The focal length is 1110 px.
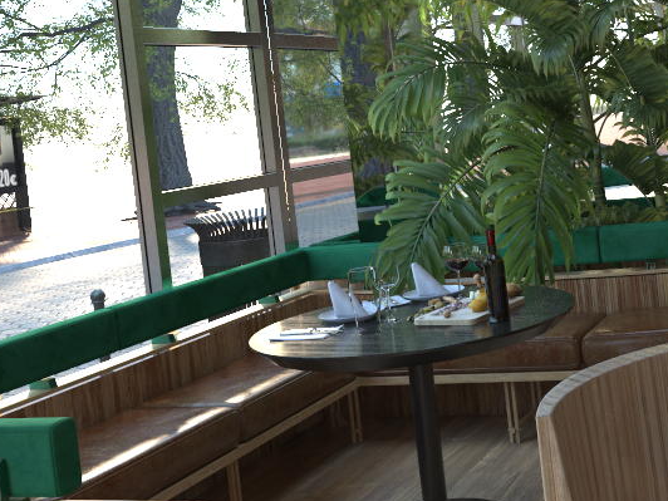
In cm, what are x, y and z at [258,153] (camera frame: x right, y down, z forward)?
(-37, -48, 567)

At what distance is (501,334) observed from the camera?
11.1 ft

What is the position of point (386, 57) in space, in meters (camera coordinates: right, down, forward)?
(0.27, -1.03, 5.96)

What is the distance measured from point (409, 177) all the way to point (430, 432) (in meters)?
1.70

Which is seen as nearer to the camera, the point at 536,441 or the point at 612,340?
the point at 612,340

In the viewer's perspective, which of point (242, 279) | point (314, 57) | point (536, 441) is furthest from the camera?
point (314, 57)

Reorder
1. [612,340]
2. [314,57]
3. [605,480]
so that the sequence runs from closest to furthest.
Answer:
[605,480], [612,340], [314,57]

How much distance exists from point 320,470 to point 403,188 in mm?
1759

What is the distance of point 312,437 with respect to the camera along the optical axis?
541 centimetres

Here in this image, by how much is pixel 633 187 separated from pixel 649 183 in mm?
2436

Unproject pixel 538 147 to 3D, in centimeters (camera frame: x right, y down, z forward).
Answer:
(92, -46, 501)

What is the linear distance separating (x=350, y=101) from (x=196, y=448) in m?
2.18

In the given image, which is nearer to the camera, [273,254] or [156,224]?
[156,224]

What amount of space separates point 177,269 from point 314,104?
110 centimetres

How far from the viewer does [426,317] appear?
12.2 feet

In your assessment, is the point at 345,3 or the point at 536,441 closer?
the point at 536,441

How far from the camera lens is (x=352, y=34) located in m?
5.64

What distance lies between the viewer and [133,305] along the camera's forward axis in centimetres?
451

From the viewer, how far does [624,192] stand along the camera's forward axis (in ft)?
24.3

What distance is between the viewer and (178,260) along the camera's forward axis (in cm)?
510

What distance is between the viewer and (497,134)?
4930mm

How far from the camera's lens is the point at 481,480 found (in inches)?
174

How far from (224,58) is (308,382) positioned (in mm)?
1703
